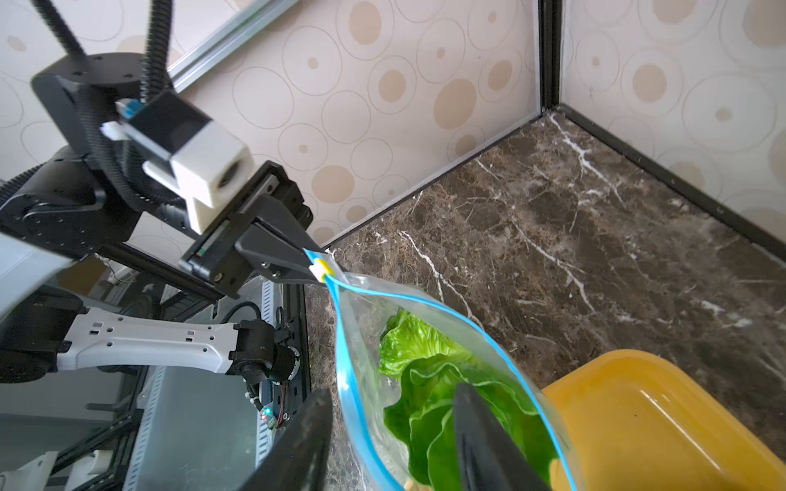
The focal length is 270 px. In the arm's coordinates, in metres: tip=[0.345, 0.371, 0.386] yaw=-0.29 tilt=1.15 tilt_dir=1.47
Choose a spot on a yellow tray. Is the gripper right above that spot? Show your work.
Yellow tray: pixel (653, 435)
Going straight down, the gripper lands at: (501, 449)
Gap right in the picture ≈ 0.168 m
Gap up in the picture ≈ 0.010 m
Picture right, in the arm's axes = (cos(yaw), sin(yaw)) = (cos(-0.29), sin(-0.29)) = (0.958, -0.286)
Picture up, in the arm's axes = (-sin(yaw), cos(yaw)) = (0.286, 0.958)
Move = gap right × picture right + gap up × picture up = 0.168 × (0.958, -0.286) + 0.010 × (0.286, 0.958) = (0.164, -0.038) m
New position = tip + move = (0.345, 0.371) + (0.164, -0.038) = (0.509, 0.333) m
Length of the move = √(0.164² + (-0.038)²) = 0.168 m
Lined up (within 0.02 m)? 0.168 ≥ 0.02, so no
